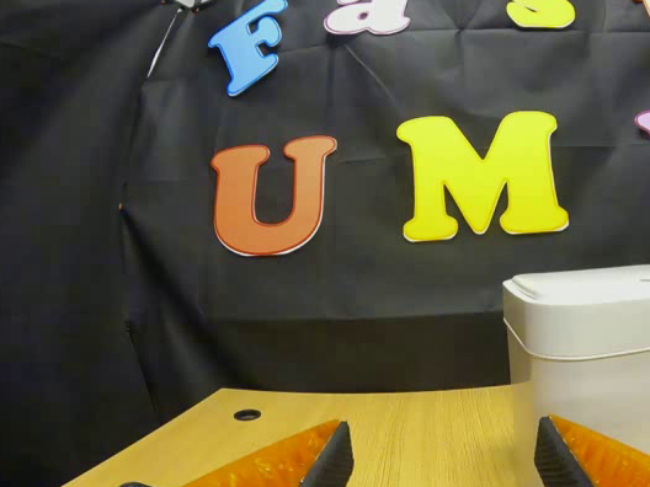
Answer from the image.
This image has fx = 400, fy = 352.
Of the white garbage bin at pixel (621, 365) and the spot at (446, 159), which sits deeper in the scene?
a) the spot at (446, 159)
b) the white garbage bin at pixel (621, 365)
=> a
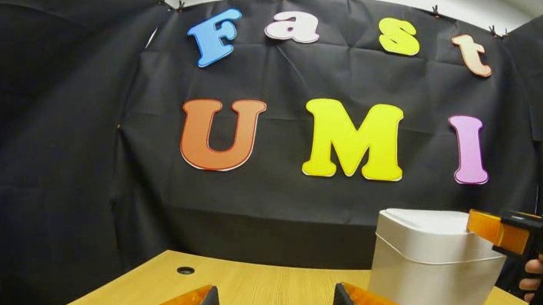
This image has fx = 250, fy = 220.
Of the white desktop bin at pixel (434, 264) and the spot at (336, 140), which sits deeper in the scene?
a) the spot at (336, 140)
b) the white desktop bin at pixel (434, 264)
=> a
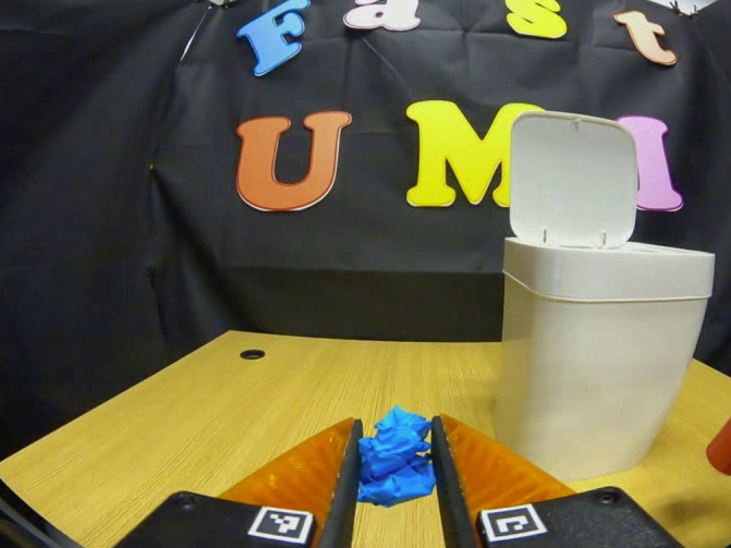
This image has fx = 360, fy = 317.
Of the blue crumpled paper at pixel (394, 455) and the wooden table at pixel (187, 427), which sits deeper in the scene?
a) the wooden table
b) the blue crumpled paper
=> a
